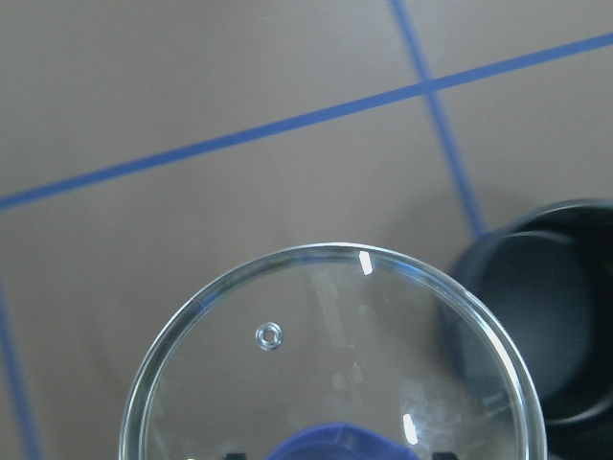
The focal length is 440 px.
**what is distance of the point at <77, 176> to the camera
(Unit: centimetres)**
37.8

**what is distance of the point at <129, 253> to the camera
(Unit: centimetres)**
37.0

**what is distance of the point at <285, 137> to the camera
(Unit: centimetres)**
37.4

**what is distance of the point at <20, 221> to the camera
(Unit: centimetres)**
37.6

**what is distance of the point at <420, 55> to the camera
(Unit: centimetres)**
37.5

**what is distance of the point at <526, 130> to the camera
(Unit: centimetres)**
36.7

